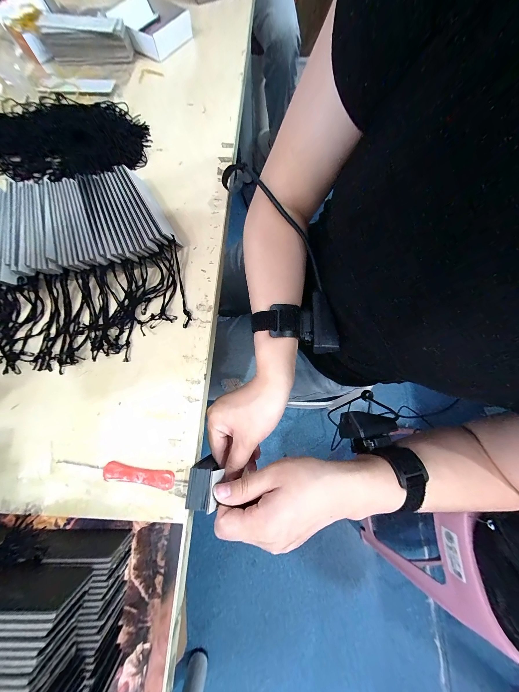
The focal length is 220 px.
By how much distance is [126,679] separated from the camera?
0.550ft

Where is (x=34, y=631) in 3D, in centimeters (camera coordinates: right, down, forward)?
(-12.6, 16.0, 12.4)

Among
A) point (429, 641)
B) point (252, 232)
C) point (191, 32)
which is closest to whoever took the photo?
point (252, 232)

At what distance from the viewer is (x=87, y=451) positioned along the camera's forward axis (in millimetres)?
213

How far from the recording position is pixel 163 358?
23.8cm

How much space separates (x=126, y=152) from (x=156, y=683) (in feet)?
1.826

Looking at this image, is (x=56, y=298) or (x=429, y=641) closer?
(x=56, y=298)

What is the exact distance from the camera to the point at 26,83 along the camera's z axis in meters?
0.366

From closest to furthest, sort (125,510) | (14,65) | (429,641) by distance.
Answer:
1. (125,510)
2. (14,65)
3. (429,641)

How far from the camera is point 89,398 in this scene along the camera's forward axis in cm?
22.6

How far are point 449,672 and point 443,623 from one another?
0.352ft

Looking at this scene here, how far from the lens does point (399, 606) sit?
0.785 meters

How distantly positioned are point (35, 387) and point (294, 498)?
10.91 inches

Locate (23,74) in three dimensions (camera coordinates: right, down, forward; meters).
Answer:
(-0.378, -0.434, 0.354)

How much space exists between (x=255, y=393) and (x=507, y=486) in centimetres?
26.5

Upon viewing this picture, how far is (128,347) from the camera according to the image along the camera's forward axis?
240 mm

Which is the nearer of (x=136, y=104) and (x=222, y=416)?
(x=222, y=416)

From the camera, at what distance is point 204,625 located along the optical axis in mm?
746

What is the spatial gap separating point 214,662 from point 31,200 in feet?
4.149

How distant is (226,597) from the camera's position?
797 mm

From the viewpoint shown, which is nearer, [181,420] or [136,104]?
[181,420]

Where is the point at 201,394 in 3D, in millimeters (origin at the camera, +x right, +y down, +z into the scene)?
(-60, 50, 229)

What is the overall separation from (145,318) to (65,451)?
14.9 centimetres
